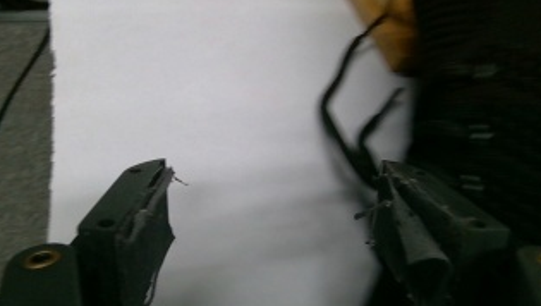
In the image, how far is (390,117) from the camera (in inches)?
7.12

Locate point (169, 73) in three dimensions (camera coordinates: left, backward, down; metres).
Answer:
(0.047, -0.170, -0.037)

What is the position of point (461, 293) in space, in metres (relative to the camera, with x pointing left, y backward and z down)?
(-0.034, -0.068, 0.025)

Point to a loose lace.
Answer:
(327, 109)

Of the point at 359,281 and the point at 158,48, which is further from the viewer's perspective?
the point at 158,48

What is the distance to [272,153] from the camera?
0.509ft

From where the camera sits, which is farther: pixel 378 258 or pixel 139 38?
pixel 139 38

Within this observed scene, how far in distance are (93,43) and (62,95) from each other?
3.4 cm

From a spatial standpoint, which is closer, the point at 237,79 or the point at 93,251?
the point at 93,251

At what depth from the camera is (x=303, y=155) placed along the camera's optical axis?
15.8 centimetres

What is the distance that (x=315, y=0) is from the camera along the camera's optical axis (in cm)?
22.4

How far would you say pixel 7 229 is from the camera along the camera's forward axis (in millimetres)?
639

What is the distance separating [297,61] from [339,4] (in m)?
0.06

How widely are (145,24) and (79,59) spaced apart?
38mm

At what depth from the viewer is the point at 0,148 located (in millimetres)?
719

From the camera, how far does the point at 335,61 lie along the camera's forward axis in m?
0.20

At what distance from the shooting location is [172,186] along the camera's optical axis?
0.452ft

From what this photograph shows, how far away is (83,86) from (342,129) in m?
0.12
